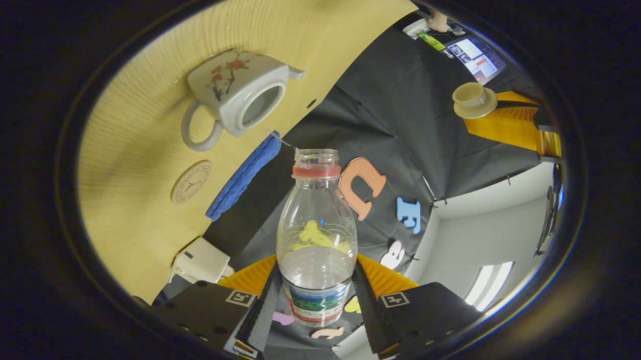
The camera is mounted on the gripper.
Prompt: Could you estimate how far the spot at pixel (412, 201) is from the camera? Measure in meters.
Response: approximately 1.132 m

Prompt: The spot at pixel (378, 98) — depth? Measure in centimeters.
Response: approximately 82.7 cm

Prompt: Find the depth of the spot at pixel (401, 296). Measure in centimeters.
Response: approximately 5.9 cm

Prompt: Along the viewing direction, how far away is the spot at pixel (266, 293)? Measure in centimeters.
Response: approximately 7.2 cm

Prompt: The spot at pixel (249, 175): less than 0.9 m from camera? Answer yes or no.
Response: yes

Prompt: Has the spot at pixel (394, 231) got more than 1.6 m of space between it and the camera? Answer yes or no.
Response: no

